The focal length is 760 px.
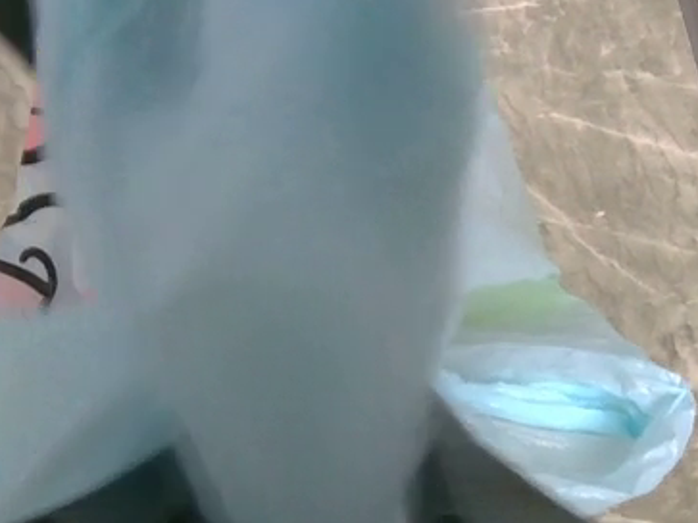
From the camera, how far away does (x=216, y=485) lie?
9.9cm

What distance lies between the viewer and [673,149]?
1.218 feet

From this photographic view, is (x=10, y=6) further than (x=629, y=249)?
No

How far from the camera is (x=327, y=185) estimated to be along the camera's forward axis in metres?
0.101

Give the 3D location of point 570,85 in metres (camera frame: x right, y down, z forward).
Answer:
(0.109, -0.086, 0.373)

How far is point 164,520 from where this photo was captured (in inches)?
3.08

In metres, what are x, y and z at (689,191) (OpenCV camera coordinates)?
(0.167, -0.034, 0.366)

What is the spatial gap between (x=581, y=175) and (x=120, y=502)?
317mm

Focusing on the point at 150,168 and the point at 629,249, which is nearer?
the point at 150,168

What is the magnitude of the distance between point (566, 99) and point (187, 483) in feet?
1.065

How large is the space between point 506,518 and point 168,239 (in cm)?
5.6

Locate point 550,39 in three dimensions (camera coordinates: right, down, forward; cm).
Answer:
(10.1, -11.0, 37.8)

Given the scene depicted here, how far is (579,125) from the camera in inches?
14.48

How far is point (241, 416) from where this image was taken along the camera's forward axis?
0.108m

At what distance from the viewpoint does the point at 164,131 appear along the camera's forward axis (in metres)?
0.095

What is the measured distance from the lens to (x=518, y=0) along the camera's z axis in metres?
0.382

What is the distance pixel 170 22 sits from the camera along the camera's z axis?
0.285 ft

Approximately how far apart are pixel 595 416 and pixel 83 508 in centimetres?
12.8

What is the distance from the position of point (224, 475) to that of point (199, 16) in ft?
0.191

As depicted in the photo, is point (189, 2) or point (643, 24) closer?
point (189, 2)
